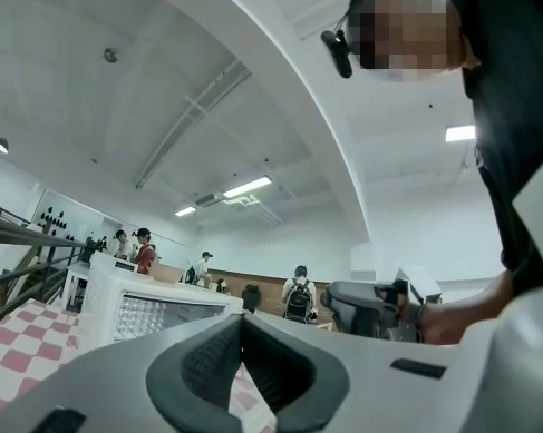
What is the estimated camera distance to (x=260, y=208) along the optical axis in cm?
387.7

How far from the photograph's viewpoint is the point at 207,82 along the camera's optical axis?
1.992 meters

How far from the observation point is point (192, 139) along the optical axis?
295.6 cm

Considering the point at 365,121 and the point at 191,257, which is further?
the point at 191,257

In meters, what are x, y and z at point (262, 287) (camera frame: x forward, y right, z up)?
(3.800, -0.181, -1.703)

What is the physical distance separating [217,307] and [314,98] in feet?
4.243

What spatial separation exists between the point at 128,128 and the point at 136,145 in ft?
1.679

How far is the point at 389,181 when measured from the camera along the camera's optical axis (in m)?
3.039

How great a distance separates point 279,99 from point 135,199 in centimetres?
584.5

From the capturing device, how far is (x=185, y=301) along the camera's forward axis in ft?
1.098

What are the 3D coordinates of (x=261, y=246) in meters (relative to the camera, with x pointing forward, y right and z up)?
(4.332, -0.252, -0.782)

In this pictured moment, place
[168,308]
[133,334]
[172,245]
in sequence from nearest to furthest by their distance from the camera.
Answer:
[133,334], [168,308], [172,245]

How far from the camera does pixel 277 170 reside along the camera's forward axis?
342.6 cm

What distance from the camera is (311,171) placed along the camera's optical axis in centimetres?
325.6

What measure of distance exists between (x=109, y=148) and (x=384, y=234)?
6.467m

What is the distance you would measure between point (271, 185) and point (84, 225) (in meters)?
6.113

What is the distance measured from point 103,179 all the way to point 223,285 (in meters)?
5.142

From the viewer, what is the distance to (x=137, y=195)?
466.6 cm

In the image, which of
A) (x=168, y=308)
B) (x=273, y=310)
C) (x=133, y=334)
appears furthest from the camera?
(x=273, y=310)

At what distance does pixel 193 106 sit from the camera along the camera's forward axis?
7.351 ft

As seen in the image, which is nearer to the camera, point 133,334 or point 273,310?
point 133,334

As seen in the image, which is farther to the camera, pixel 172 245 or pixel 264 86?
pixel 172 245

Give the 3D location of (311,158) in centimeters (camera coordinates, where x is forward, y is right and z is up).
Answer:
(307.3, 74.5, 106.2)
